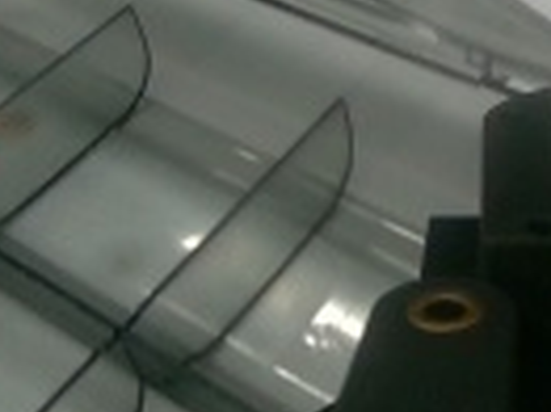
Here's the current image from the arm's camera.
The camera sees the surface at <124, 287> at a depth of 7.6 inches.
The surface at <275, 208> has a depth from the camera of 6.9 inches.
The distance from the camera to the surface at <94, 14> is 8.9 inches.
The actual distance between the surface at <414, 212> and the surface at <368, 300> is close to 0.8 inches.
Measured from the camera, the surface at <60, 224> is 8.2 inches away.
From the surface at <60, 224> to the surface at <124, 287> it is 0.9 inches.
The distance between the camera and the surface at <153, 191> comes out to 8.2 inches.
